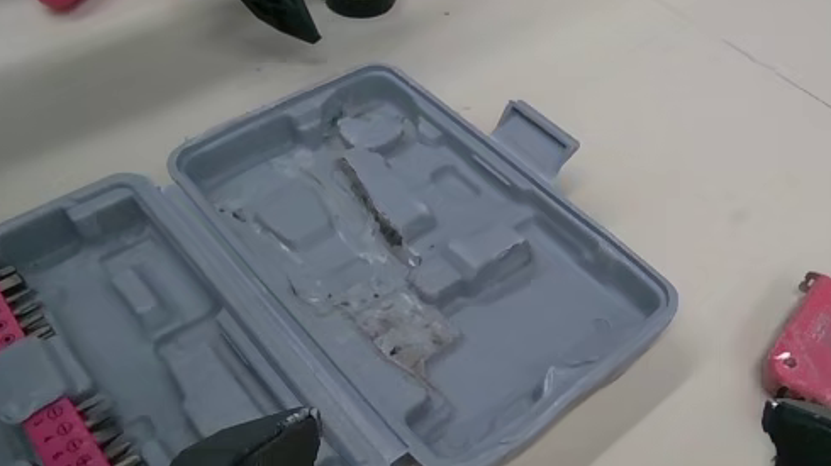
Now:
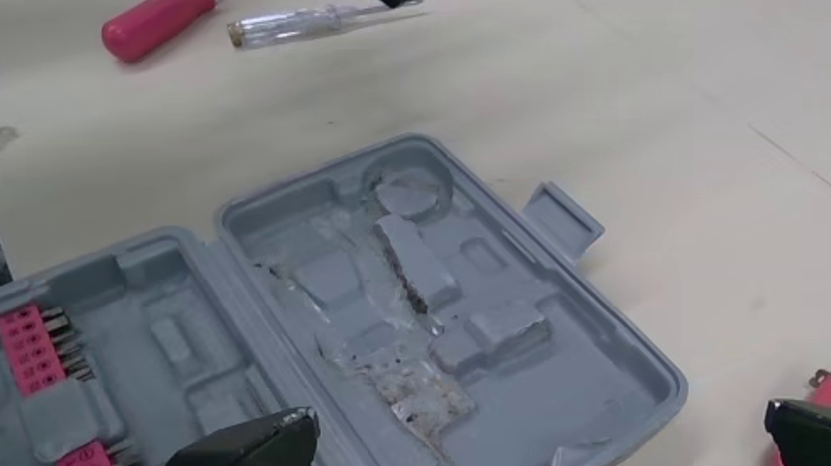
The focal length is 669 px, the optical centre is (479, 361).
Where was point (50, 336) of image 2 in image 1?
[3, 296]
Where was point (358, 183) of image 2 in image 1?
[318, 117]
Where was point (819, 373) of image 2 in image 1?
[809, 276]
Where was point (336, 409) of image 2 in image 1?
[316, 346]
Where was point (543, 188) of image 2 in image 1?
[512, 107]
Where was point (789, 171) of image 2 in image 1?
[763, 80]
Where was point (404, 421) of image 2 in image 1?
[388, 354]
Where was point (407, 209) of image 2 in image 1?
[372, 141]
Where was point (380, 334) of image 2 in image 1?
[355, 270]
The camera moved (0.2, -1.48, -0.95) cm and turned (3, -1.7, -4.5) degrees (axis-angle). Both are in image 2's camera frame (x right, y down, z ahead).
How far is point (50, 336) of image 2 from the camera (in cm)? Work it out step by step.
Same point in image 1: (3, 296)
Lens distortion: small
Without the rotation = (3, 296) rotated by (-3, 1.7, 4.5) degrees = (40, 297)
Shift in y = 297 - 336 = -39 px
Pixels from centre = 297 - 361 = -64 px
Depth = (focal length × move down - pixels from centre × move ahead) / shift = (669 × (-1.48) - (-64) × (-0.95)) / (-39) = (-990.12 - 60.8) / (-39) = -1050.92 / (-39) = 26.9 cm
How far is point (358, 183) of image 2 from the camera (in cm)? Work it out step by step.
Same point in image 1: (318, 117)
Lens distortion: small
Without the rotation = (318, 117) rotated by (-3, 1.7, 4.5) degrees = (359, 147)
Shift in y = 147 - 183 = -36 px
Pixels from centre = 147 - 361 = -214 px
Depth = (focal length × move down - pixels from centre × move ahead) / shift = (669 × (-1.48) - (-214) × (-0.95)) / (-36) = (-990.12 - 203.3) / (-36) = -1193.42 / (-36) = 33.2 cm
